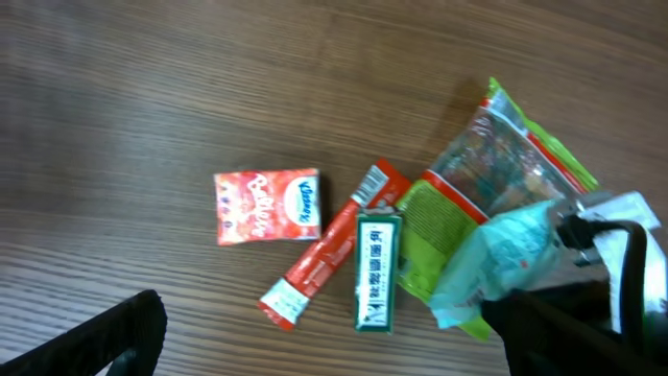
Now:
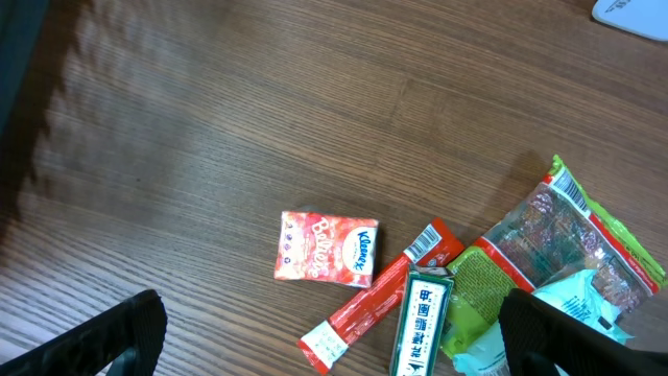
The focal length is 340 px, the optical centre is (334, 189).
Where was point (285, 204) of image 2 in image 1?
[220, 167]
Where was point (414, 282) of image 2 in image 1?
[363, 225]
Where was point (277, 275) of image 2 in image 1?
[221, 241]
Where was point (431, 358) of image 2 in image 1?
[390, 295]
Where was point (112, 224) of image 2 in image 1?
[27, 218]
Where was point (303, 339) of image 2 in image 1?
[262, 300]
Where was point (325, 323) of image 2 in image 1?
[282, 281]
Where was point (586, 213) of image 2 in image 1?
[523, 132]
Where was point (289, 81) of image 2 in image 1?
[200, 32]
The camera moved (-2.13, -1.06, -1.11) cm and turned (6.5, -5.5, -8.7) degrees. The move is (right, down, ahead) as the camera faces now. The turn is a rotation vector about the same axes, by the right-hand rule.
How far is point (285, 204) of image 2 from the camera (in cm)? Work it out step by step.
Same point in image 1: (220, 167)
Lens distortion: small
Corrected for the turn = (220, 167) rotated by (-6.5, 5.5, 8.7) degrees = (257, 192)
Disparity in x = 257 - 285 = -28 px
Pixels from centre = 257 - 334 = -77 px
Depth = (focal length * move right - pixels from centre * move ahead) / disparity = (340 * (-2.13) - (-77) * (-1.11)) / (-28) = (-724.2 - 85.47) / (-28) = -809.67 / (-28) = 28.9 cm
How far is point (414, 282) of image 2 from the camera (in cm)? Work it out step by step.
Same point in image 1: (363, 225)
Lens distortion: small
Corrected for the turn = (363, 225) rotated by (-6.5, 5.5, 8.7) degrees = (388, 272)
Disparity in x = 388 - 414 = -26 px
Pixels from centre = 388 - 334 = 54 px
Depth = (focal length * move right - pixels from centre * move ahead) / disparity = (340 * (-2.13) - 54 * (-1.11)) / (-26) = (-724.2 - (-59.94)) / (-26) = -664.26 / (-26) = 25.5 cm
